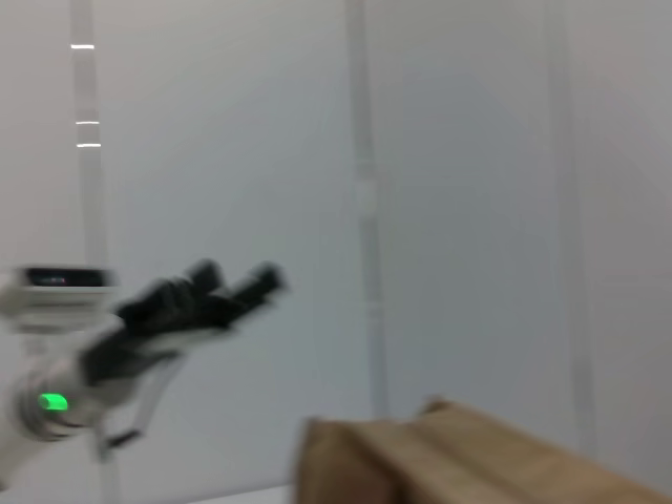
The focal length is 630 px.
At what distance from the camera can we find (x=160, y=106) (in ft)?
2.79

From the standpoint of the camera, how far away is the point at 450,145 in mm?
942

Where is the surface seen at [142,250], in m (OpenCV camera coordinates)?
(-0.264, -0.004, 0.839)

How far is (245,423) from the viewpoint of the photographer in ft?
2.94

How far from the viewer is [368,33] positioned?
0.96m

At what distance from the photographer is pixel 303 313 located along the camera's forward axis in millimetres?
931

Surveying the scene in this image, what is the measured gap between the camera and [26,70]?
0.79 meters

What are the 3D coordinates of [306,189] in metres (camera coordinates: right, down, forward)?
(-0.055, -0.094, 0.932)

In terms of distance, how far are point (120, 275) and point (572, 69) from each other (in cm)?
69.9

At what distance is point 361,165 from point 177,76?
0.956 ft

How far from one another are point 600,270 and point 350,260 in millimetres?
367

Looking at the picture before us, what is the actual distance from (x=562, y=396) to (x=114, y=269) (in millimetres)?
662

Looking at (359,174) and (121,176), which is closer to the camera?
(121,176)

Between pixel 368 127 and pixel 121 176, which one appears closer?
pixel 121 176

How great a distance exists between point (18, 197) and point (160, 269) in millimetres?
188

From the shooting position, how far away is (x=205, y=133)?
34.39 inches

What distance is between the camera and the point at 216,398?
34.68 inches

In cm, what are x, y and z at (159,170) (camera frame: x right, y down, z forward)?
(-24.5, -11.0, 84.8)

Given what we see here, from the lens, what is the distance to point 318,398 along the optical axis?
940mm

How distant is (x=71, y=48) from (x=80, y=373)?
47.2 centimetres
